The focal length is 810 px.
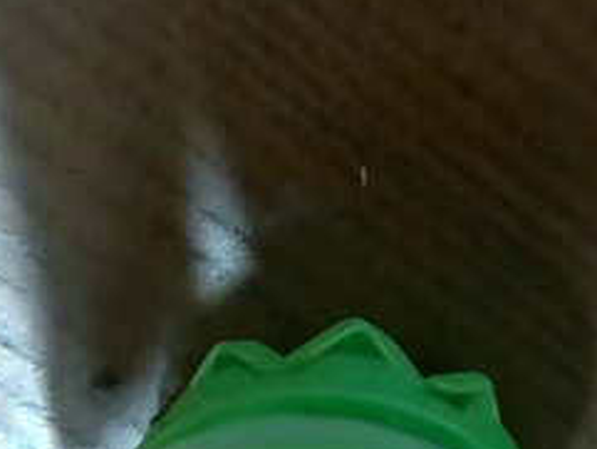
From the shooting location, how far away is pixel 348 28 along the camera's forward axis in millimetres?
80

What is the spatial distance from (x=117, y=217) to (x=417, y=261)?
0.111ft

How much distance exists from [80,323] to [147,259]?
0.013m

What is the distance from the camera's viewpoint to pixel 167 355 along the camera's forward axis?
100 mm

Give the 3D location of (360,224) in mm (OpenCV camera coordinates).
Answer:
(7, 0, 89)

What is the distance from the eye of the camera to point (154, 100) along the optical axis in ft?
0.283

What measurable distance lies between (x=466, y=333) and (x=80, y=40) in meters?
0.052

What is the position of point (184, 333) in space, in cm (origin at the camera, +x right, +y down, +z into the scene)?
(-1.3, 1.3, 9.8)

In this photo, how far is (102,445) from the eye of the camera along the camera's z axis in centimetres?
10.7

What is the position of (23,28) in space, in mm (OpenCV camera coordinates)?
(-27, -19, 85)

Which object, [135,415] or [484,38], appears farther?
[135,415]

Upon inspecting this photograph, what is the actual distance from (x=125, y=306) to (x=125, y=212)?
0.040ft

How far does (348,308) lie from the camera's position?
9.4 cm

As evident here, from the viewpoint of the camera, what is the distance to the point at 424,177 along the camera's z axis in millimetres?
86

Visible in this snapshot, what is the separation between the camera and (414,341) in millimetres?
94

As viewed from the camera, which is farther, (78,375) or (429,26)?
(78,375)

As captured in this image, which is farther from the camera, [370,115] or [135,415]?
[135,415]

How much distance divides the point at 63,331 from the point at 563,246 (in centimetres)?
6.0

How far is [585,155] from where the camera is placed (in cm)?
8.2

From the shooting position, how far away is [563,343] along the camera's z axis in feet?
0.301

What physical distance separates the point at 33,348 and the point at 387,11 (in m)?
0.059
